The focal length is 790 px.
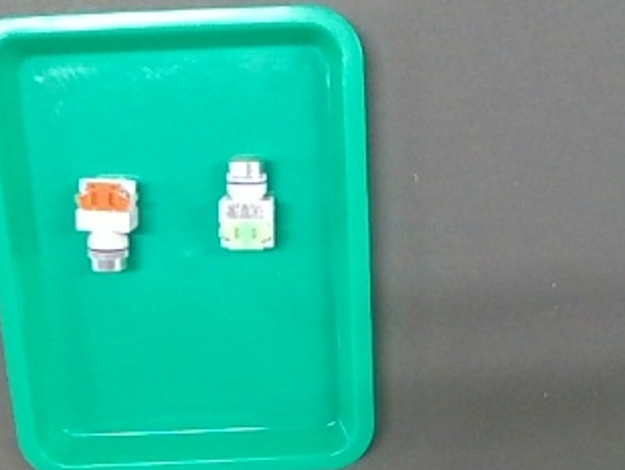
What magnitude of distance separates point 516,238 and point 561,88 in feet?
0.36

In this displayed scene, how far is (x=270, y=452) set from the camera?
1.923ft

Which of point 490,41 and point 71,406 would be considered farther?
point 71,406

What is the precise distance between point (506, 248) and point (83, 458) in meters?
0.35

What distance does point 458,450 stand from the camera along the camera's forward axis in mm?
606

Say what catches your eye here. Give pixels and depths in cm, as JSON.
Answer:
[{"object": "green tray", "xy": [191, 375], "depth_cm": 59.7}]

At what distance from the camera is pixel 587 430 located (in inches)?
23.69

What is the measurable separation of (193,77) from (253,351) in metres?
0.20

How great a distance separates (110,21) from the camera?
21.09 inches

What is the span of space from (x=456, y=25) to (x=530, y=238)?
0.532ft

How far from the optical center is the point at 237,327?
59.0 cm

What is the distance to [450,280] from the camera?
0.58 meters

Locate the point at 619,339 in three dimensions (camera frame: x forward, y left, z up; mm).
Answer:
(589, -236, -80)

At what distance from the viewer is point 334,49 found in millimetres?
533

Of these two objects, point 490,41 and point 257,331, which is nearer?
point 490,41

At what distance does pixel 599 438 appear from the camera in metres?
0.60

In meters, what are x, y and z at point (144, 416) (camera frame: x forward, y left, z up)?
(0.602, 0.129, -0.140)
